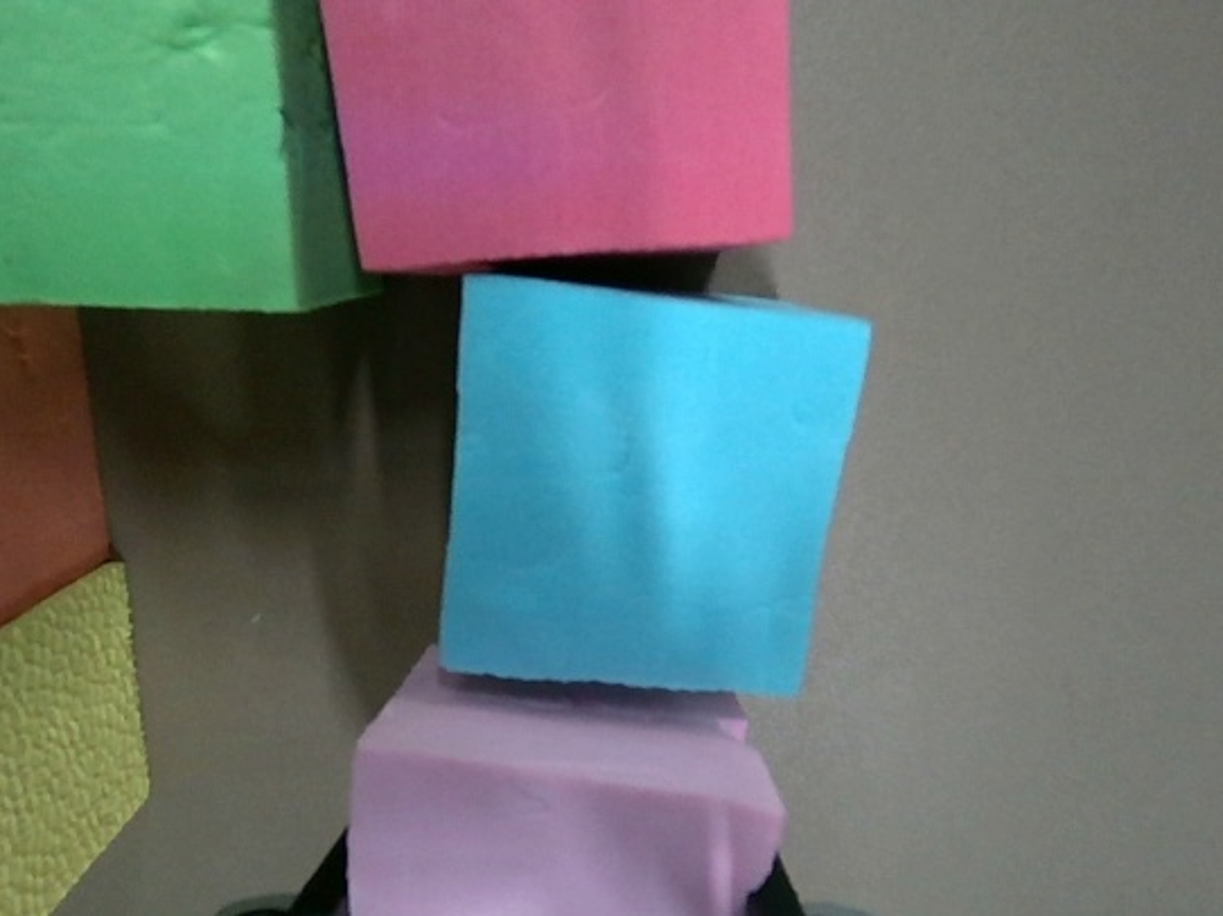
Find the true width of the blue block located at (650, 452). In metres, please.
Best guess: 0.057 metres.

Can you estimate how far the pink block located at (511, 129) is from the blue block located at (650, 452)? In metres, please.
0.047 metres

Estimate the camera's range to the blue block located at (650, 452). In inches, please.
Close to 5.1 inches.

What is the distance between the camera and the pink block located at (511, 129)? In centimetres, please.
It's roughly 11.4 centimetres from the lens.

